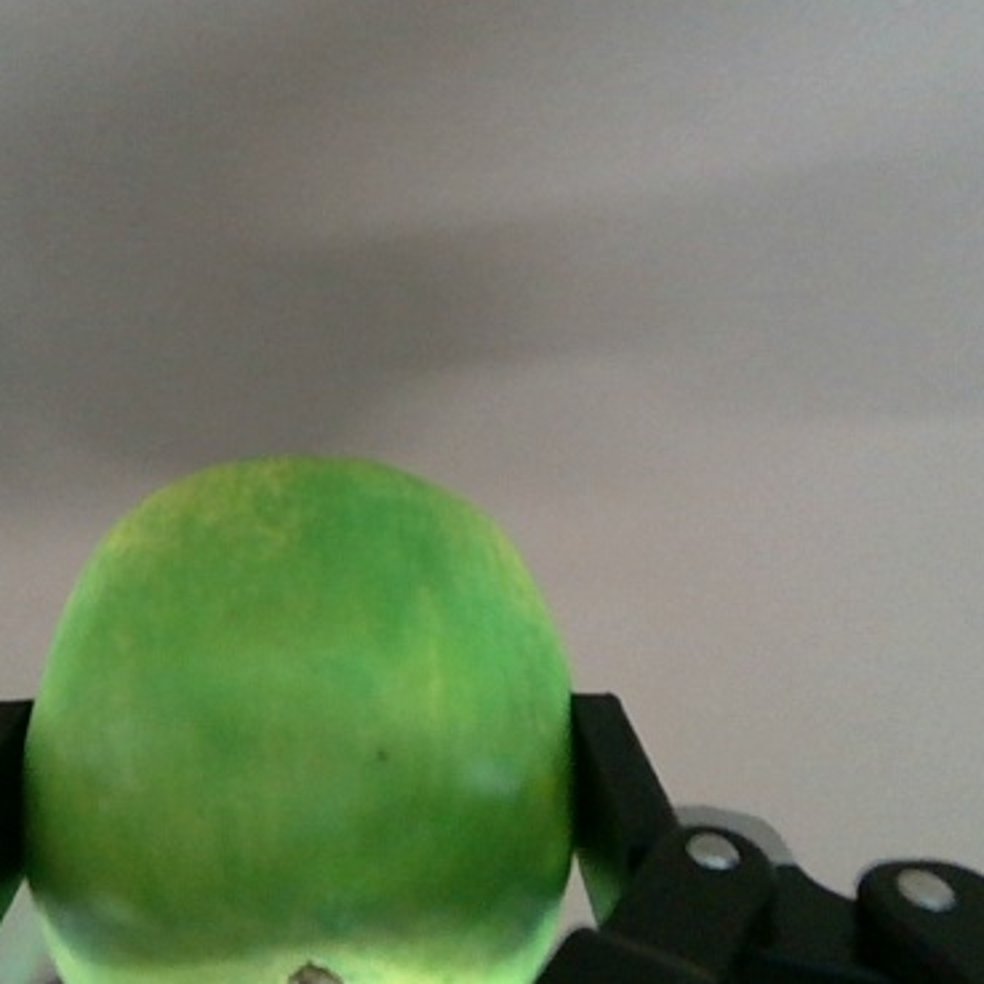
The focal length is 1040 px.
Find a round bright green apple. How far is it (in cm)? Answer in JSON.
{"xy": [302, 758], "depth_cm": 12.0}
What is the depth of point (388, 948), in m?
0.121
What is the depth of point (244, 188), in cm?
25.5
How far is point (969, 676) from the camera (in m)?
0.341
